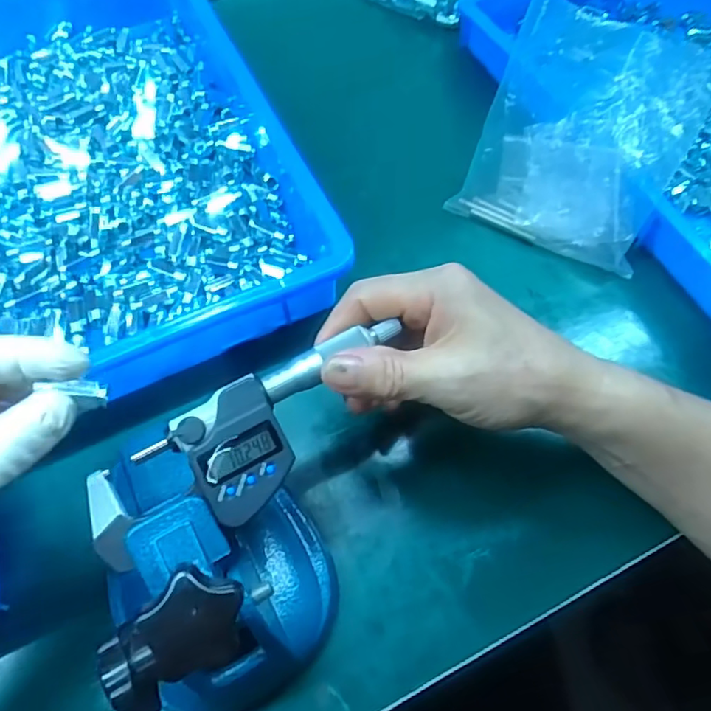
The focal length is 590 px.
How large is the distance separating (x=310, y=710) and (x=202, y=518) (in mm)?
122

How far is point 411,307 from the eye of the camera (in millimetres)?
284

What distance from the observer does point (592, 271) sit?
416mm

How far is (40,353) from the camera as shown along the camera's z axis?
241 millimetres

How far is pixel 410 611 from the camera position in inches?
12.54

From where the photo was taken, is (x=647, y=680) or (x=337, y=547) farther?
(x=647, y=680)

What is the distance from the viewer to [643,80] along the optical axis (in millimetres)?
354

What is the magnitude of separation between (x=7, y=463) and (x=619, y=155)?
1.240 ft

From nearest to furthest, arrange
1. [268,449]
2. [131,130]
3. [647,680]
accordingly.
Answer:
[268,449], [131,130], [647,680]

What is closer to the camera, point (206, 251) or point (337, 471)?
point (337, 471)

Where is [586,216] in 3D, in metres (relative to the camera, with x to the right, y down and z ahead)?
(0.159, -0.095, 0.398)

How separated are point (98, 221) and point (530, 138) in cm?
29.5

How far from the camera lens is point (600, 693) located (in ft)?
3.134

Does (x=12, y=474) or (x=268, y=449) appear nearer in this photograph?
(x=12, y=474)

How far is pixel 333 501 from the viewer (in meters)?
0.346

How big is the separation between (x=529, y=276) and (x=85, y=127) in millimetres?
333

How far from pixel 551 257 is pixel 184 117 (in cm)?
28.4

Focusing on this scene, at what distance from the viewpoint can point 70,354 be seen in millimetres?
246

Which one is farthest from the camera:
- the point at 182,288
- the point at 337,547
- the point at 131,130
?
the point at 131,130

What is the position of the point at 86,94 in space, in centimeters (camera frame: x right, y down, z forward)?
(-19.7, -19.1, 43.3)

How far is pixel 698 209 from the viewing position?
420mm

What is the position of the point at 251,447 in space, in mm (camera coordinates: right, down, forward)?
(-46, 41, 266)

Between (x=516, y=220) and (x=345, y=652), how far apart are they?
0.297m
